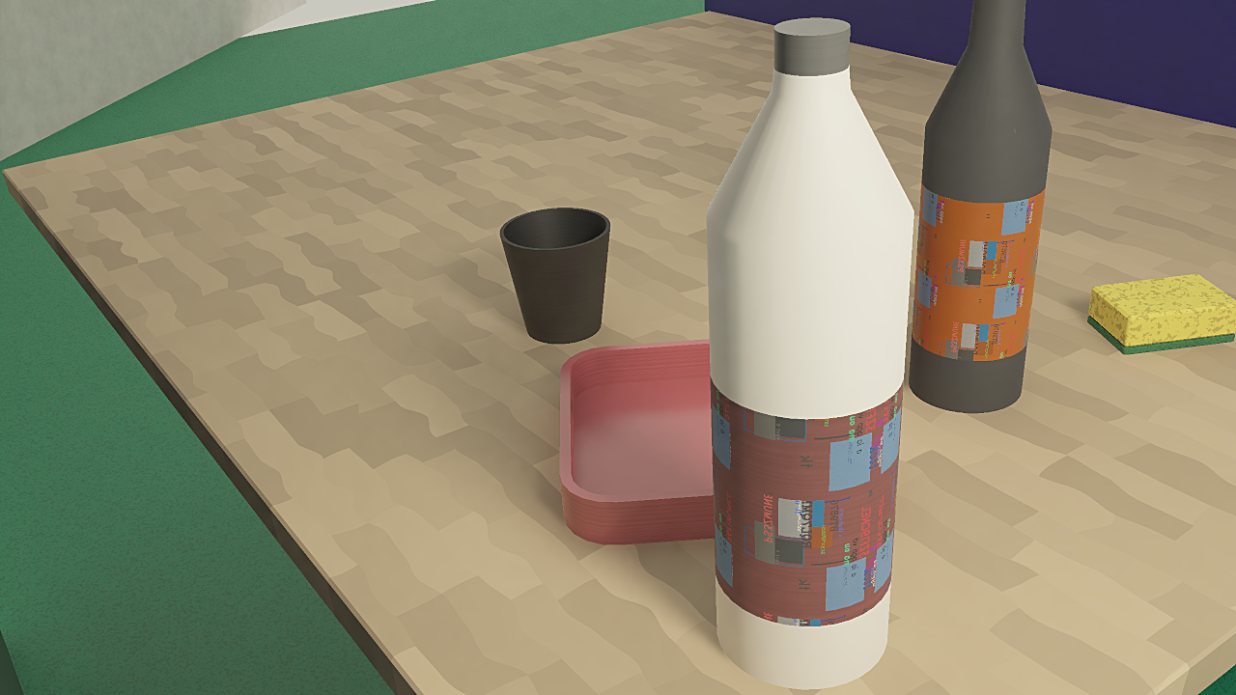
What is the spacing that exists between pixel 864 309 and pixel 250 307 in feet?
2.195

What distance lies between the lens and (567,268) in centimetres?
87.2

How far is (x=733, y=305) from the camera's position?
49.6cm

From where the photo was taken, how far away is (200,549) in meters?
1.772

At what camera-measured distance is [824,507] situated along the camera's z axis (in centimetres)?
52.3

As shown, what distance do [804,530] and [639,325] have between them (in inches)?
16.51

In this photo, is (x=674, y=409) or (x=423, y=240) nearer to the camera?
(x=674, y=409)

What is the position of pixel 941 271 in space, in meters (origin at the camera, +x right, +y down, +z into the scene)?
(0.207, -0.049, 0.753)

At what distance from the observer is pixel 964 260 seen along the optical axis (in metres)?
0.740

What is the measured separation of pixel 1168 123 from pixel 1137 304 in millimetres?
542

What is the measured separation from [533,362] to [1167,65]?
85.2 cm

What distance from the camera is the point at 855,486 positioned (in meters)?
0.522

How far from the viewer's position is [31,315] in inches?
100.83

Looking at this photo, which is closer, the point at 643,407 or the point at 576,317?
the point at 643,407

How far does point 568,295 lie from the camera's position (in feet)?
2.906

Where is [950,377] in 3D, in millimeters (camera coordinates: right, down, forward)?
(221, 20, 781)

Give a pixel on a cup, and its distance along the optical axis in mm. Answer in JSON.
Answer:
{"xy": [558, 275], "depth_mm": 874}

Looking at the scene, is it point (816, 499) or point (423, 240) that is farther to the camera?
point (423, 240)
